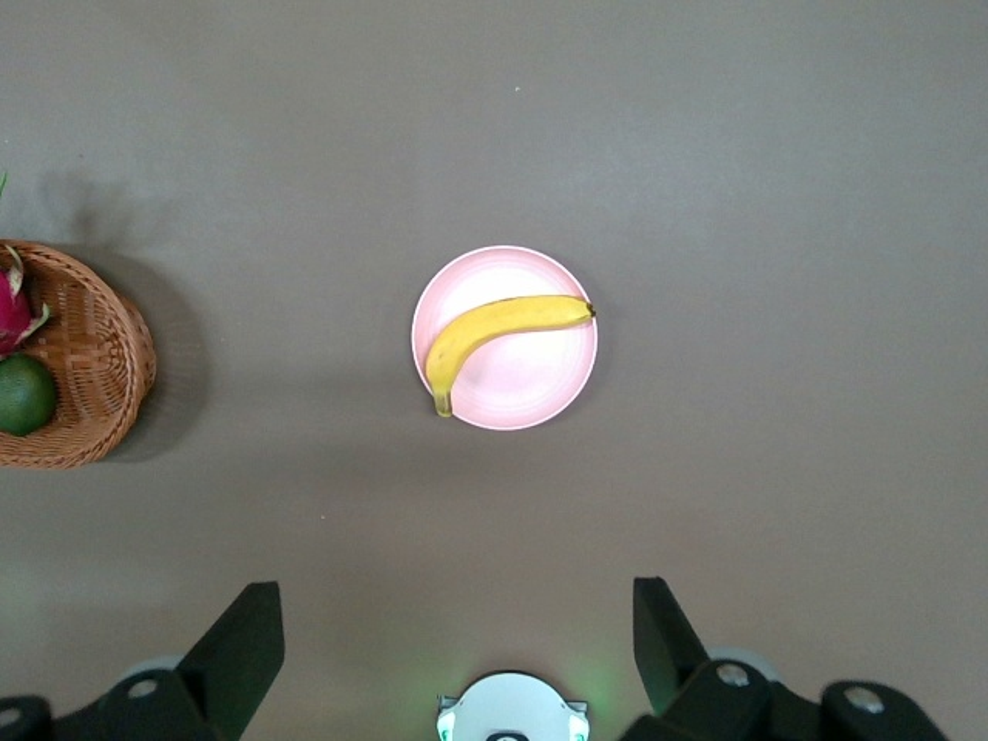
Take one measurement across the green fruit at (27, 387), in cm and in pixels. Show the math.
Physical size ≈ 8.3 cm
Endpoints: (27, 357), (27, 433)
Apparent size = 433 - 357 = 76 px
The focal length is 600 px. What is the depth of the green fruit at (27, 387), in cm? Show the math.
Depth = focal length * physical size / apparent size = 600 * 8.3 / 76 = 65.5 cm
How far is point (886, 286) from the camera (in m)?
0.617
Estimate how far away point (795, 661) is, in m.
0.703
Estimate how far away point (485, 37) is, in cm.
59.9
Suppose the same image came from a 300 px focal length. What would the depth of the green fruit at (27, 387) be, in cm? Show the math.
Depth = focal length * physical size / apparent size = 300 * 8.3 / 76 = 32.8 cm
